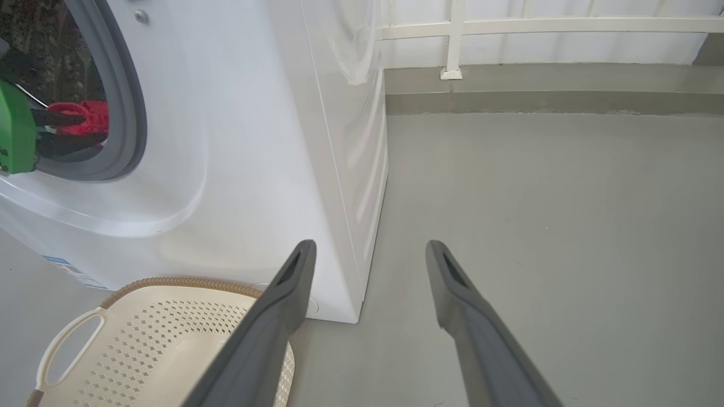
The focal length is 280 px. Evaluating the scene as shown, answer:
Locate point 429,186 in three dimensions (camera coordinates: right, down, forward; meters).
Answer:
(0.159, -0.035, 0.646)

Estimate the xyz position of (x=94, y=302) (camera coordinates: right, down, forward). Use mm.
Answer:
(-546, 206, 539)

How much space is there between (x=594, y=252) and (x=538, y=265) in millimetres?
109

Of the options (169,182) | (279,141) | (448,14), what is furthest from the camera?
(448,14)

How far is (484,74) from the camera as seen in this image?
0.915m

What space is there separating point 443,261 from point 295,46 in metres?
0.160

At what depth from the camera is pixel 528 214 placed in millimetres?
560

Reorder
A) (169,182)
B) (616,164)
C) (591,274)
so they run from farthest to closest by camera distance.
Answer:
(616,164), (591,274), (169,182)

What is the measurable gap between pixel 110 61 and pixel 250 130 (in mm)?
119

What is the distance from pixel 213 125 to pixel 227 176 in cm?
4.9

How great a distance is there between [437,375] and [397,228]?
0.269m

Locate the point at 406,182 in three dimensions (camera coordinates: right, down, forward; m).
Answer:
(0.110, -0.046, 0.666)

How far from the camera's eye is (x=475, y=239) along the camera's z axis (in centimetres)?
53.2

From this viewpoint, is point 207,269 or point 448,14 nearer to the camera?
point 207,269

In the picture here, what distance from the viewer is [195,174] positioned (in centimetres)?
26.6

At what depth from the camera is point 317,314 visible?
424 mm

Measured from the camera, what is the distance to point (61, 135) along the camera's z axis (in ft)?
1.052

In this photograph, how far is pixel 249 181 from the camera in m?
0.238

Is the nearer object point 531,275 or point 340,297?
point 340,297

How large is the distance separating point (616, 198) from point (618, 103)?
41.3cm

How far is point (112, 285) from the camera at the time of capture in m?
0.497

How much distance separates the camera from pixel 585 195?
1.891 ft

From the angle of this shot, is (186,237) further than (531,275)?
No
